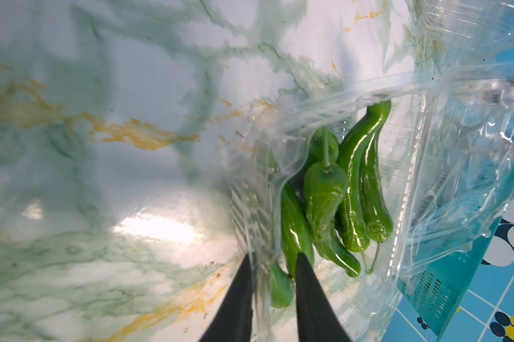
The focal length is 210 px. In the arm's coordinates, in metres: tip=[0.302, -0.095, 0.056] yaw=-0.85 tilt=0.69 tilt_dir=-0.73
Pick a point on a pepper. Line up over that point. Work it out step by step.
Pepper: pixel (297, 243)
Where the gripper would land: (225, 212)
Offset right in the image ~ 0.030 m
Offset up in the image ~ -0.017 m
Image right, in the arm's axes = (cos(yaw), sin(yaw)) = (cos(-0.85), sin(-0.85)) = (0.660, -0.751)
Image up, in the arm's axes = (-sin(yaw), cos(yaw)) = (0.751, 0.660)
Move = offset right * image right + offset up * image up = 0.030 * (0.660, -0.751) + (-0.017) * (0.751, 0.660) = (0.007, -0.034) m
New position = tip + move = (0.302, -0.095) + (0.007, -0.034) = (0.309, -0.129) m
Distance to move = sqrt(0.007**2 + (-0.034)**2) = 0.035 m
Lined up before moving (within 0.02 m)? 0.035 >= 0.02, so no
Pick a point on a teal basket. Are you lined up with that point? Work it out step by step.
Teal basket: pixel (434, 290)
Where the gripper would land: (225, 212)
Offset right in the image ~ 0.343 m
Offset up in the image ~ -0.287 m
Image right, in the arm's axes = (cos(yaw), sin(yaw)) = (cos(-0.85), sin(-0.85)) = (0.660, -0.751)
Image up, in the arm's axes = (-sin(yaw), cos(yaw)) = (0.751, 0.660)
Move = offset right * image right + offset up * image up = 0.343 * (0.660, -0.751) + (-0.287) * (0.751, 0.660) = (0.011, -0.447) m
New position = tip + move = (0.302, -0.095) + (0.011, -0.447) = (0.313, -0.542) m
Distance to move = sqrt(0.011**2 + (-0.447)**2) = 0.447 m
Lined up (within 0.02 m)? 0.447 >= 0.02, so no
